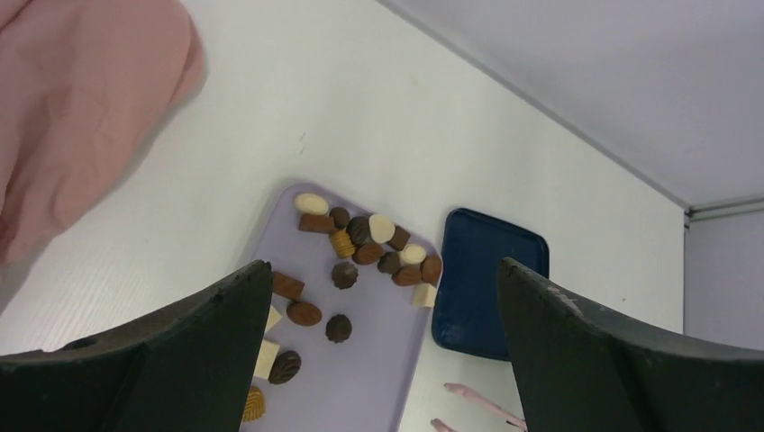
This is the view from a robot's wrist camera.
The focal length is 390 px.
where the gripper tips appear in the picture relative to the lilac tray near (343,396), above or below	above
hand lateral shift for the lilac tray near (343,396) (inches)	1.8 to the left
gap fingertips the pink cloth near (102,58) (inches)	13.1
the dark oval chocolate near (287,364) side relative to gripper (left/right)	left
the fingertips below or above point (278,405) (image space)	above
